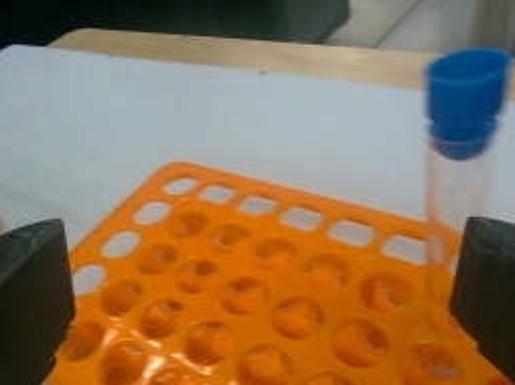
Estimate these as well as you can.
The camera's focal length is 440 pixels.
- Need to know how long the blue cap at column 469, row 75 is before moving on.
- around 23mm
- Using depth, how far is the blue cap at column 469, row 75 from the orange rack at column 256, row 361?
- Looks like 100mm.
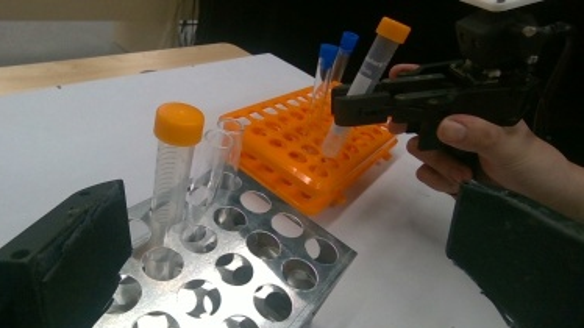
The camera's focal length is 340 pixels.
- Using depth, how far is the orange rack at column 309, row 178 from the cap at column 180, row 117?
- Looks like 158mm.
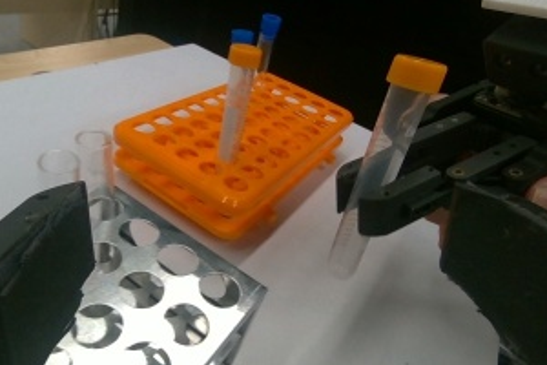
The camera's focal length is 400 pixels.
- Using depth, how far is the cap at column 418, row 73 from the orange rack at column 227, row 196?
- Looks like 144mm.
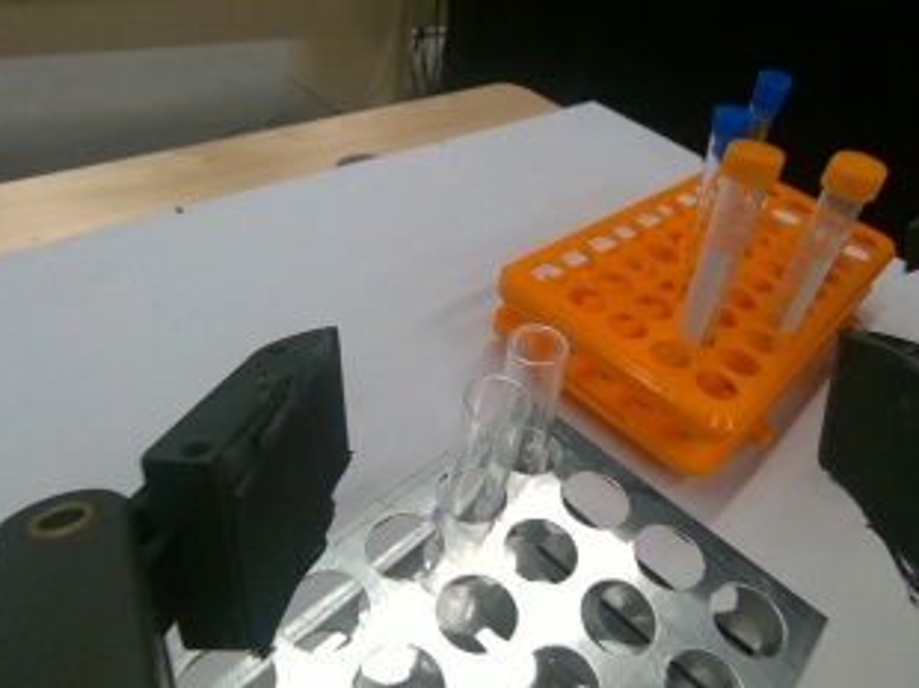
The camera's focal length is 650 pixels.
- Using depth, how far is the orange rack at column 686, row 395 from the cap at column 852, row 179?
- Looks like 102mm.
